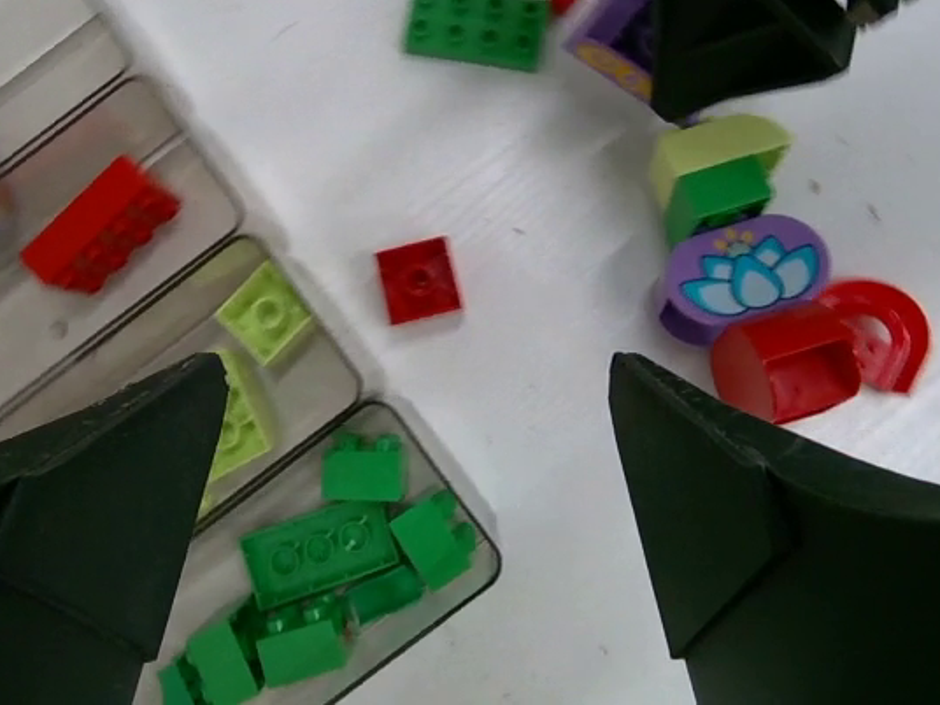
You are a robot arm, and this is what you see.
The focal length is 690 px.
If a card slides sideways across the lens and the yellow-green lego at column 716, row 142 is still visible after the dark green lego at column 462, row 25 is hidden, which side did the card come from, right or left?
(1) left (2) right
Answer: 1
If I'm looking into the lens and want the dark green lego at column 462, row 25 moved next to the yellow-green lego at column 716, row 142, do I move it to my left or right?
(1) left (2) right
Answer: 1
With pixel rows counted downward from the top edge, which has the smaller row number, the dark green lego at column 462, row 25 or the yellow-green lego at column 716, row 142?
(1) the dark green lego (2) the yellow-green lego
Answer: 1
